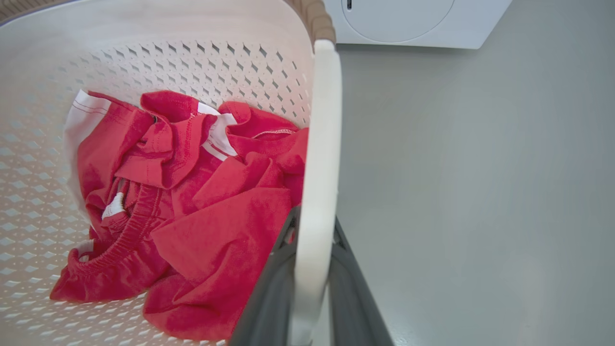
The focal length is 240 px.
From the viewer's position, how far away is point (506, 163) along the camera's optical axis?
21.5 cm

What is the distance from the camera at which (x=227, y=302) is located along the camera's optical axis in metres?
0.16

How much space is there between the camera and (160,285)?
0.18 m

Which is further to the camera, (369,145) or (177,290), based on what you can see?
(369,145)

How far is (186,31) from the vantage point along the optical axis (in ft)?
0.56

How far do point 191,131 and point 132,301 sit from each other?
0.14m

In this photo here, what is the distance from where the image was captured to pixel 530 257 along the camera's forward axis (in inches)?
7.80

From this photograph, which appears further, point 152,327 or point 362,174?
point 362,174

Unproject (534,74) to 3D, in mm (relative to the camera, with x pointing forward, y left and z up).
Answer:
(224, -223, 116)

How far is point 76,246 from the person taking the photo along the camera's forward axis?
190 millimetres

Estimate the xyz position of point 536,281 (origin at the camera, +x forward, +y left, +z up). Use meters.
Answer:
(0.193, -0.194, -0.076)

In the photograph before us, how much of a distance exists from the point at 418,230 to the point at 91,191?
0.29 meters

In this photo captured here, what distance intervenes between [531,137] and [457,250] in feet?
0.42

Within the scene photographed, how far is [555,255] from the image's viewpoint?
194mm

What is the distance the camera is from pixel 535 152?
0.697ft

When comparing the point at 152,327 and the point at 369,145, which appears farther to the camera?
the point at 369,145

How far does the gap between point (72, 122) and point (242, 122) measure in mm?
148
